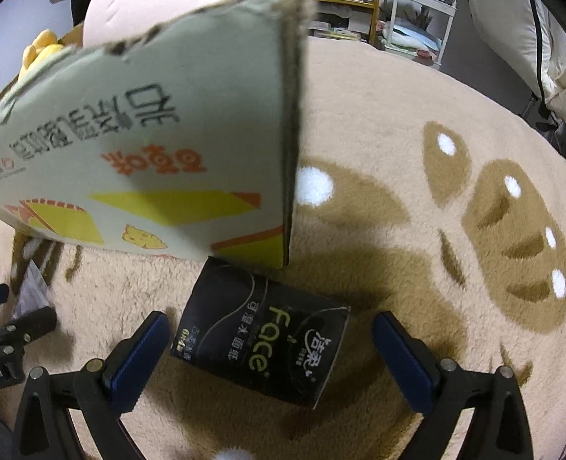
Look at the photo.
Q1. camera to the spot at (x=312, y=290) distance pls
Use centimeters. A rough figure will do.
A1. 11

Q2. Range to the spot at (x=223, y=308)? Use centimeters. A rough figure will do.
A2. 9

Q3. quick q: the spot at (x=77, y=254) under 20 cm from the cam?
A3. yes

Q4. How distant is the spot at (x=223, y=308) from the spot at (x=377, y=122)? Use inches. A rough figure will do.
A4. 7

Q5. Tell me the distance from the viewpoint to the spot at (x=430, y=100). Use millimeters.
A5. 190

